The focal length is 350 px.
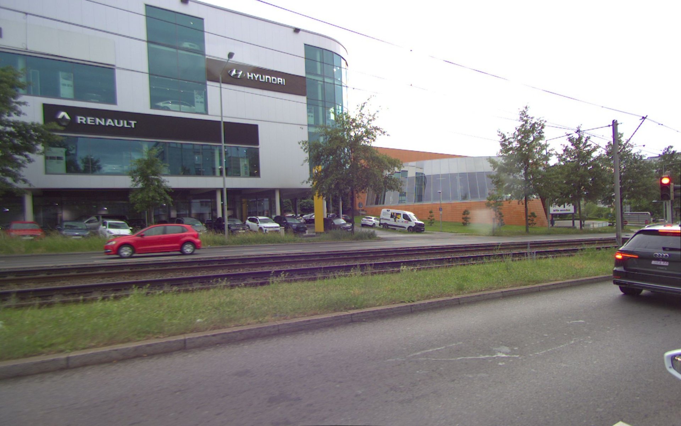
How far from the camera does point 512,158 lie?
135 ft

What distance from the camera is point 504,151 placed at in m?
43.6

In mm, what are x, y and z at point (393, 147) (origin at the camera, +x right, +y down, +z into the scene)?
(10721, -13929, 73854)

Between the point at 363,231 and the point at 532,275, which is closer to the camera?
the point at 532,275

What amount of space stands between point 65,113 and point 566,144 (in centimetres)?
5626

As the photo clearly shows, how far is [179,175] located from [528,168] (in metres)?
37.7

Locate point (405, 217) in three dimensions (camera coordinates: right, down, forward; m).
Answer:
(7.29, 0.15, 40.92)

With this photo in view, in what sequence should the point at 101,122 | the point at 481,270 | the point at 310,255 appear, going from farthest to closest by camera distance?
the point at 101,122 → the point at 310,255 → the point at 481,270

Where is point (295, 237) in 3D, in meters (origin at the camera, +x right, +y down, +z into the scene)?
(-3.45, 1.55, 25.60)

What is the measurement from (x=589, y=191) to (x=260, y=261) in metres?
49.6

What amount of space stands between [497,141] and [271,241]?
3063cm

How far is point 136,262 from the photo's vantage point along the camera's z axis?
11.0m

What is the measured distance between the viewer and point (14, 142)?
1819 cm

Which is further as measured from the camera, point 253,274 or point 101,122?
point 101,122

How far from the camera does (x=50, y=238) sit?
19.0 metres

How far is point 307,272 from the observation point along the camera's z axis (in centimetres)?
985

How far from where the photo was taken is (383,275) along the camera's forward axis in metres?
7.80

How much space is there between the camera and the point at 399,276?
25.0 ft

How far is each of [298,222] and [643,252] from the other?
28.1 m

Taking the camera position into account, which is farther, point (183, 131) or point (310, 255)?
point (183, 131)

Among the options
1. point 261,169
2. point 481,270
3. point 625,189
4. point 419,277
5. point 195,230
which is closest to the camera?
point 419,277

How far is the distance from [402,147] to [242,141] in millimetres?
47242

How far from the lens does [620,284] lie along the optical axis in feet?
22.4
